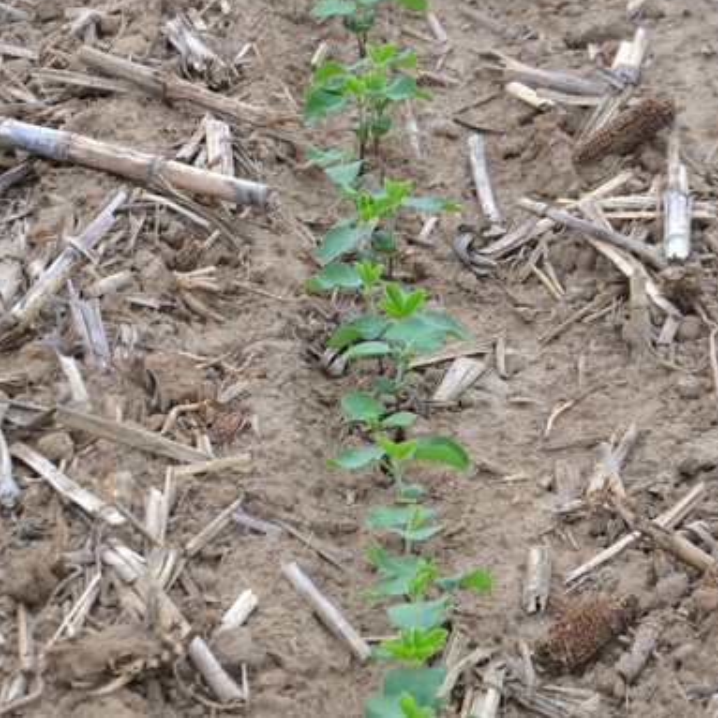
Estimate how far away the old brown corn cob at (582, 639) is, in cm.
294.7
